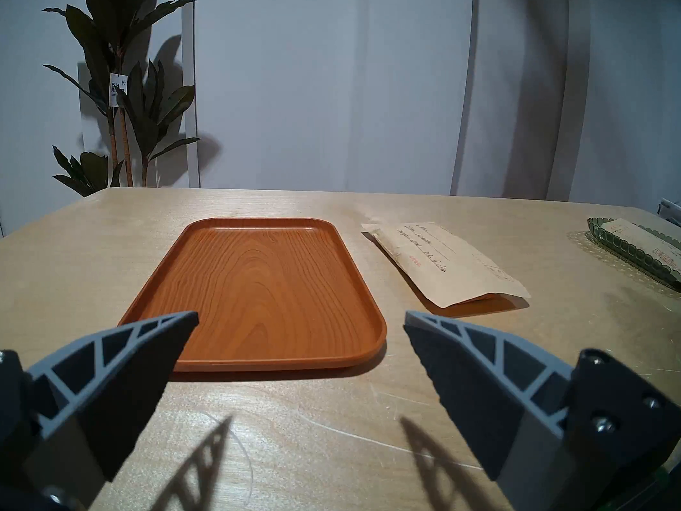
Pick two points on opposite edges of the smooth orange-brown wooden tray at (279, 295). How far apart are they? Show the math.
Real size: about 17.3 cm
Edges: (137, 296), (369, 292)
Size in pixels = sqrt((369 - 137)^2 + (296 - 292)^2) = 232 px
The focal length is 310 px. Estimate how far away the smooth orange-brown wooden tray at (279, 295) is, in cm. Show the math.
Depth = focal length * real size / size in pixels = 310 * 17.3 / 232 = 23.1 cm
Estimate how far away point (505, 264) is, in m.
0.315
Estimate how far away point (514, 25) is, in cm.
152.7
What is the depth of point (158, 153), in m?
1.325
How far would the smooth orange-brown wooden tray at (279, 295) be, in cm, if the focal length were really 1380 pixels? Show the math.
Depth = focal length * real size / size in pixels = 1380 * 17.3 / 232 = 102.9 cm
